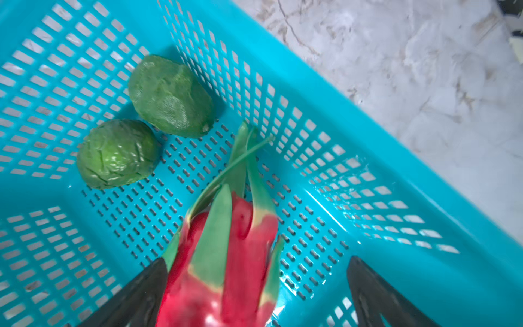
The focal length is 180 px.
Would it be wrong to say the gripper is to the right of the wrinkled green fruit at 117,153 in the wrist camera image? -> no
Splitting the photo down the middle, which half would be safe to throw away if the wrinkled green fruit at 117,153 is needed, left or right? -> right
